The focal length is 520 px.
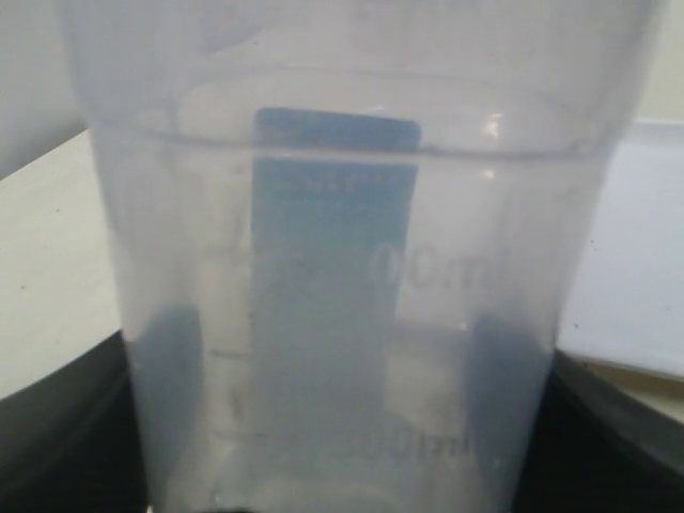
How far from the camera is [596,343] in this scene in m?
0.193

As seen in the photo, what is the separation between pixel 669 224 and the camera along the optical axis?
0.784ft

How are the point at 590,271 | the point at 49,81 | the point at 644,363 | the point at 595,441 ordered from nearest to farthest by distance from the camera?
1. the point at 595,441
2. the point at 644,363
3. the point at 590,271
4. the point at 49,81

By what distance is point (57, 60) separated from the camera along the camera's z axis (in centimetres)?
40.3

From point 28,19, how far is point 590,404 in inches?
17.08

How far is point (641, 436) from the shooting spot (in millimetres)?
71

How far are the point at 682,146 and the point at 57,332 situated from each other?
0.326 meters

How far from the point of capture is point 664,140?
0.963 feet

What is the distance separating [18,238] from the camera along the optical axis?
300mm

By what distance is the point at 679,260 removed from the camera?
0.724 ft

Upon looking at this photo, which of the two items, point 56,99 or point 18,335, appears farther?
point 56,99

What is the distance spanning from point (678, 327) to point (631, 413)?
143mm

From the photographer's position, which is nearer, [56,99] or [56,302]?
[56,302]

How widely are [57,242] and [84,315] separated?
73mm

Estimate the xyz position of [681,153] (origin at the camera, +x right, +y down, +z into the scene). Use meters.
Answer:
(0.181, -0.042, 0.282)

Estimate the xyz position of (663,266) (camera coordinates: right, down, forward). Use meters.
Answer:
(0.133, 0.014, 0.219)

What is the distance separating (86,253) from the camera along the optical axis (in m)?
0.281
